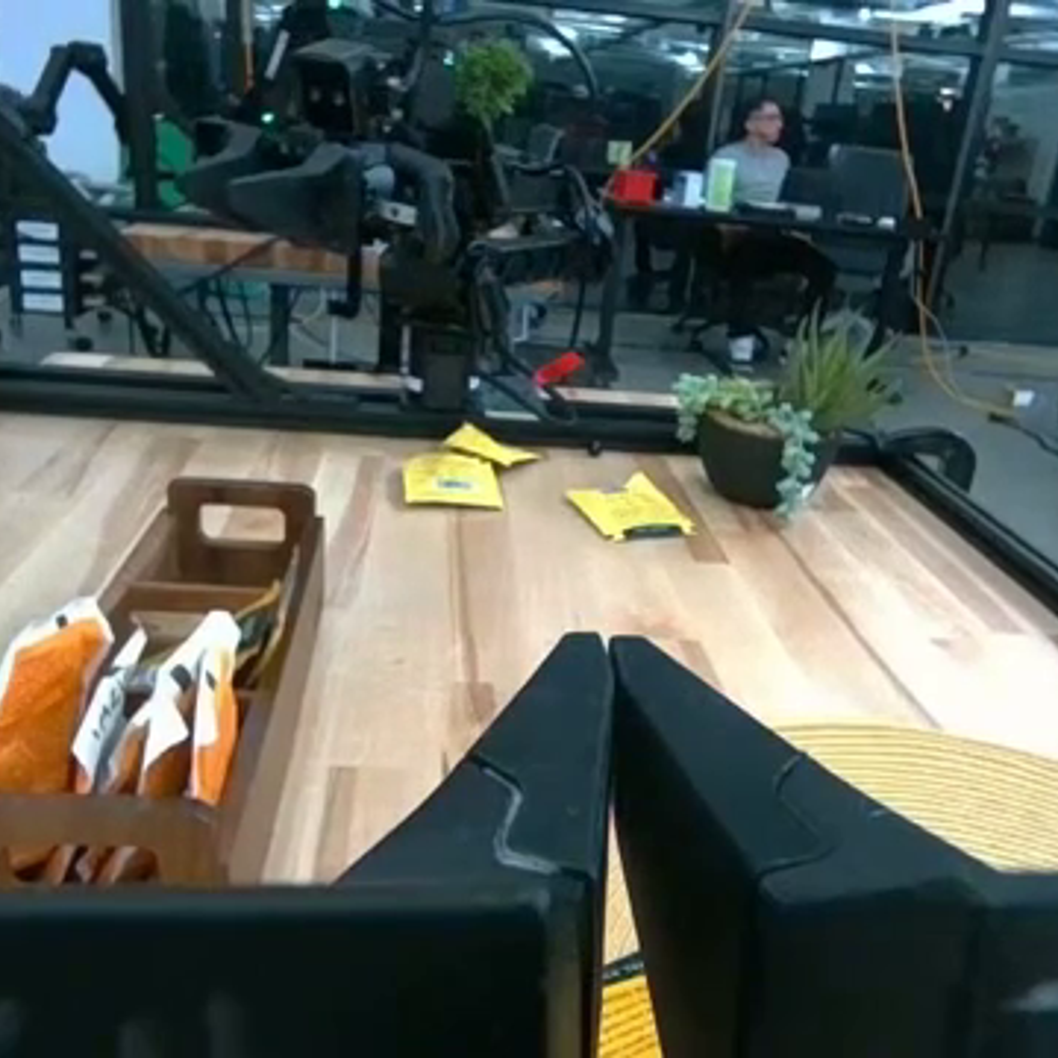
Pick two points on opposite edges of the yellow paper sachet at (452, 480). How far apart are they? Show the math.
Actual size ≈ 6.2 cm
Edges: (404, 480), (495, 480)
Size in pixels = 495 − 404 = 91 px
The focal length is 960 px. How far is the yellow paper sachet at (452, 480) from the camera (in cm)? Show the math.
Distance from the camera = focal length × actual size ÷ size in pixels = 960 × 6.2 ÷ 91 = 65.4 cm
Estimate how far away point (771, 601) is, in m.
0.547
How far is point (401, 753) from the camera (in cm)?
38.8
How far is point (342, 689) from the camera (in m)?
0.427
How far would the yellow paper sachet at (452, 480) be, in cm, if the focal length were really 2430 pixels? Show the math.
Distance from the camera = focal length × actual size ÷ size in pixels = 2430 × 6.2 ÷ 91 = 165.6 cm
